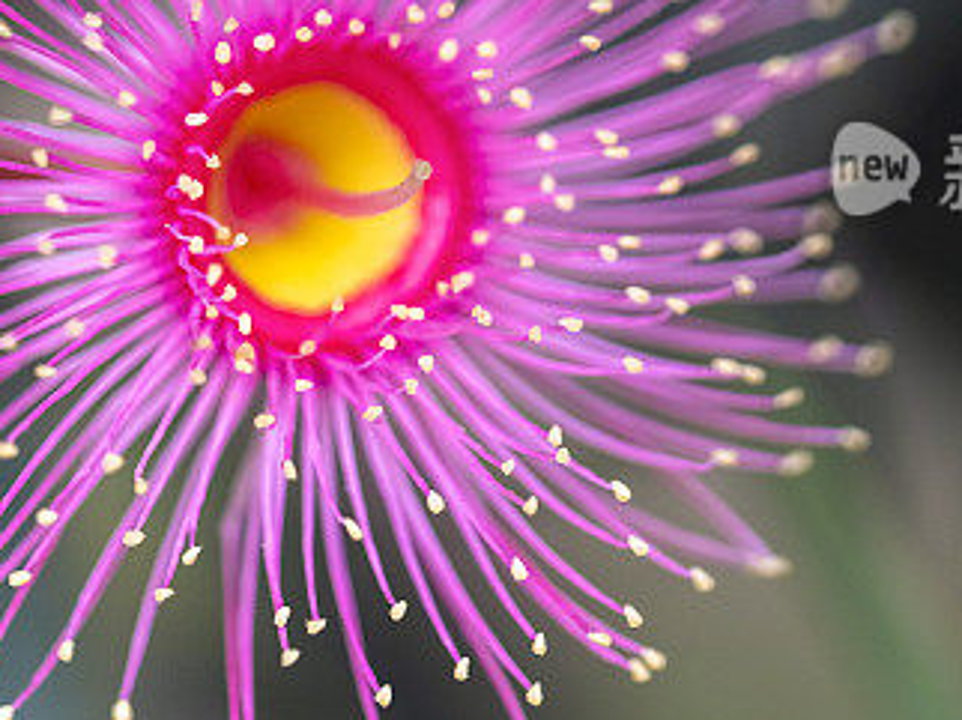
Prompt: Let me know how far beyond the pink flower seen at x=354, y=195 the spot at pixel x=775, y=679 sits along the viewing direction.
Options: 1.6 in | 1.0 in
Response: 1.0 in

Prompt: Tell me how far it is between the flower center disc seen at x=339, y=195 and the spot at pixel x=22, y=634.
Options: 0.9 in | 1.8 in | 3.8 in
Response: 0.9 in

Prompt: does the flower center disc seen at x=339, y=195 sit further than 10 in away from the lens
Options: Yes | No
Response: No

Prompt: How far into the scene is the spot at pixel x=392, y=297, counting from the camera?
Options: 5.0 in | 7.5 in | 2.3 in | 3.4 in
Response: 5.0 in

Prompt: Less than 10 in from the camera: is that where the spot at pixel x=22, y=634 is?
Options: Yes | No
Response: Yes

